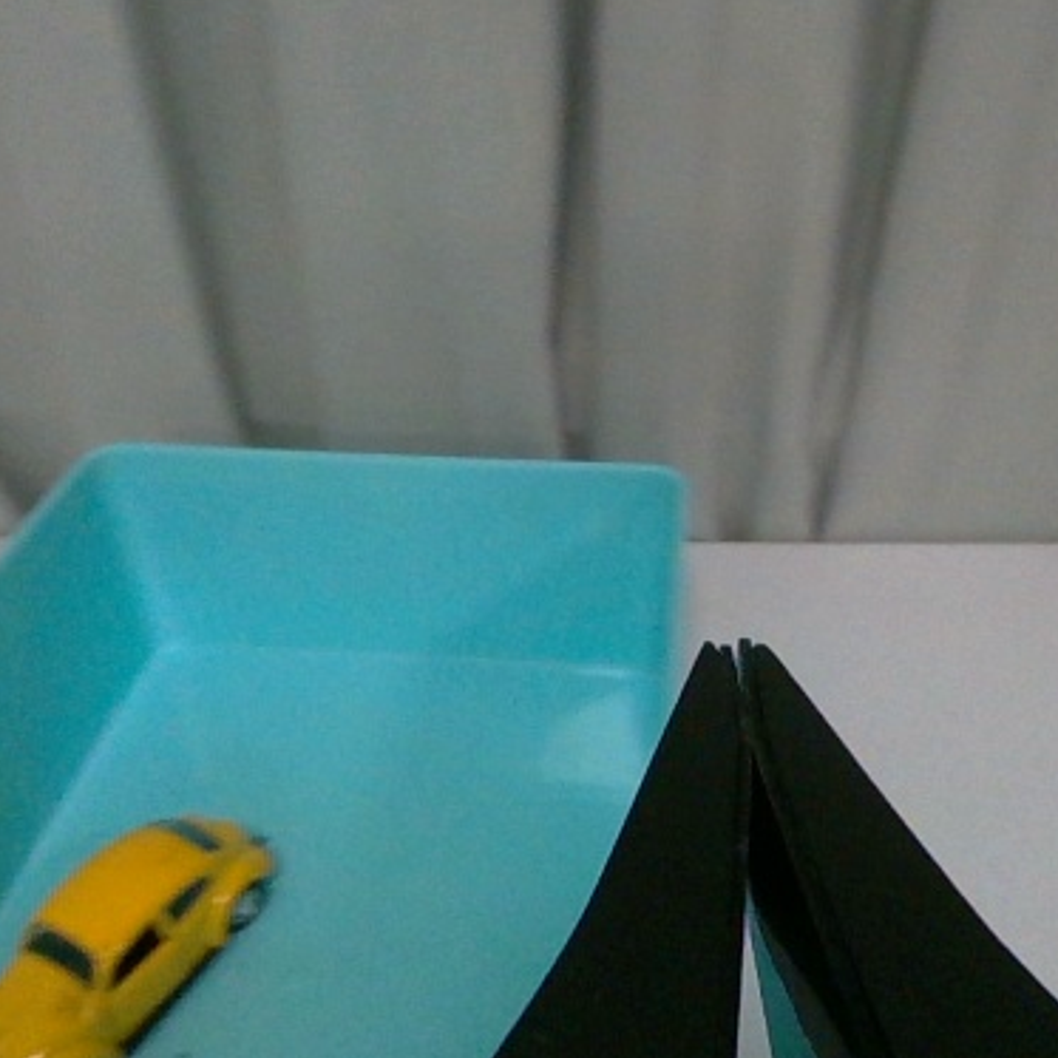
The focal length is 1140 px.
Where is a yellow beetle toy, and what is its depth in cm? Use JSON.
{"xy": [112, 948], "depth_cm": 32.8}
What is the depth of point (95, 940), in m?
0.329
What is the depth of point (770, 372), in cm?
50.5
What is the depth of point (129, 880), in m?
0.347
